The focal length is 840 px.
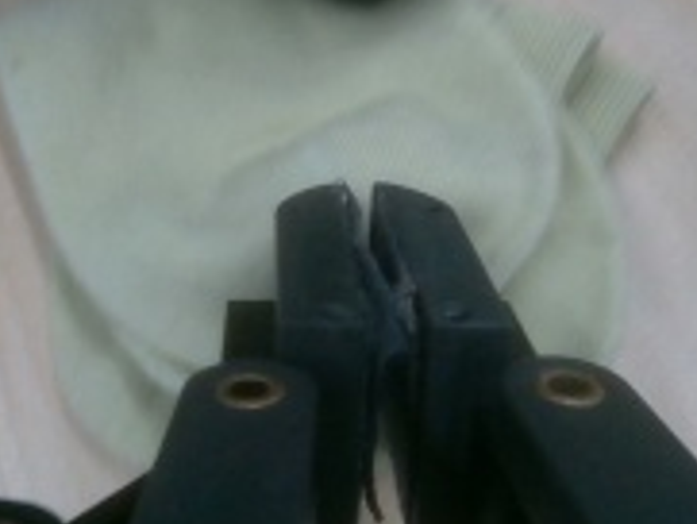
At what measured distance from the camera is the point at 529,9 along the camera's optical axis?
0.153 metres

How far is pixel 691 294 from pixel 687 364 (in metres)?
0.011

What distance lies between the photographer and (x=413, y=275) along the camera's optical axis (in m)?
0.078

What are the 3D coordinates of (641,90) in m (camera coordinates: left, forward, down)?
(-0.050, 0.147, -0.030)

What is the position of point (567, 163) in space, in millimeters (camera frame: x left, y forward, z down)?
(-36, 140, -16)

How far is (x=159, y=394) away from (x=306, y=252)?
51 mm

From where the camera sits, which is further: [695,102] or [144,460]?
[695,102]

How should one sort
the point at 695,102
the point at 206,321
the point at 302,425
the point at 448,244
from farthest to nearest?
the point at 695,102
the point at 206,321
the point at 448,244
the point at 302,425

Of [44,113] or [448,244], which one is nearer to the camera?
[448,244]

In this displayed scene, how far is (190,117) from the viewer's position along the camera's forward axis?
0.488 feet

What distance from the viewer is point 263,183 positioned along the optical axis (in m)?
0.133

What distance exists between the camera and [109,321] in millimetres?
133

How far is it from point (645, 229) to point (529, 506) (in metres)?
0.086

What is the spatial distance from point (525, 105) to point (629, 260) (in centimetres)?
2.9

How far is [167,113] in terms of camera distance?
15.0 cm

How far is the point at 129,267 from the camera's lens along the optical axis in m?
0.137

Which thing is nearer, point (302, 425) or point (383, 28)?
point (302, 425)

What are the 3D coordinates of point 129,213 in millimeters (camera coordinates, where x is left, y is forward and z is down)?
(38, 142, -8)

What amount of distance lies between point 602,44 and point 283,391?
109 mm

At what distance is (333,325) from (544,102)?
8.3cm

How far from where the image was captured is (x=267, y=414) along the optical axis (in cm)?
6.5

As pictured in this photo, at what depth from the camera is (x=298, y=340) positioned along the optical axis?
0.238 ft

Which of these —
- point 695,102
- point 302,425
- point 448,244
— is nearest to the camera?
point 302,425
